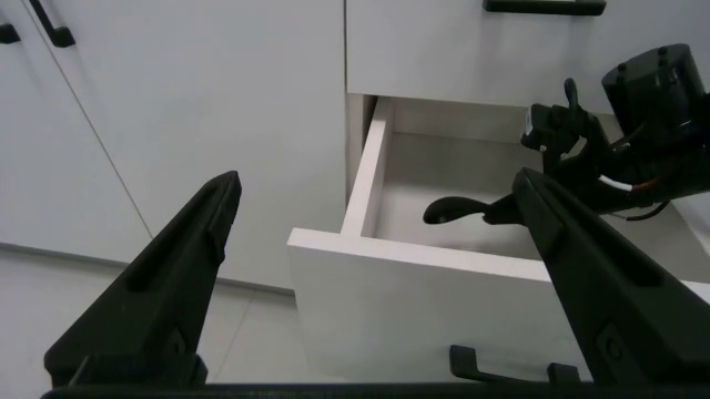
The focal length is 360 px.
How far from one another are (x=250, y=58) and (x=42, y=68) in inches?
11.80

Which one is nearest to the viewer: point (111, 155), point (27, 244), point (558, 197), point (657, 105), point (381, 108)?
point (558, 197)

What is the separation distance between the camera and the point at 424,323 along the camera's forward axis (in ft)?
0.989

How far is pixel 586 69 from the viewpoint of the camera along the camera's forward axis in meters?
0.376

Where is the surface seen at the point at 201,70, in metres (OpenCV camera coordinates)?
(-0.186, -0.166, 0.447)

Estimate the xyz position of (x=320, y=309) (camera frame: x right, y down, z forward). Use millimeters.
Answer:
(-28, 90, 314)

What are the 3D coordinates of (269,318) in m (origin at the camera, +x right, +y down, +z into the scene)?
(-0.176, 0.237, 0.763)

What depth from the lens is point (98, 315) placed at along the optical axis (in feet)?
0.236

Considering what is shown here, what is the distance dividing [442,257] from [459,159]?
16.07 inches

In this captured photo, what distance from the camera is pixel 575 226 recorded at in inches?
3.88

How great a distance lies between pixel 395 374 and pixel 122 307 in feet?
1.142

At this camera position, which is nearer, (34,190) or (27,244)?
(34,190)

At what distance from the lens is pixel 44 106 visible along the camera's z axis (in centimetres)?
52.9

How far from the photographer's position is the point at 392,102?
492 millimetres

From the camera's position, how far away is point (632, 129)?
28.8cm

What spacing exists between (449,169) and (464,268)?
38.3cm

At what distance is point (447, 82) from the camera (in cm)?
40.7

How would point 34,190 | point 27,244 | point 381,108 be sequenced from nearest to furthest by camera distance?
point 381,108, point 34,190, point 27,244

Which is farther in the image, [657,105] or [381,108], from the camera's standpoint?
[381,108]

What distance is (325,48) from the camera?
0.404 m

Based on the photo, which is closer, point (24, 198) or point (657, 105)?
point (657, 105)

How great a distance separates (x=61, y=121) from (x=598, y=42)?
70.2cm

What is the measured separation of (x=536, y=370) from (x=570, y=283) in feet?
0.902
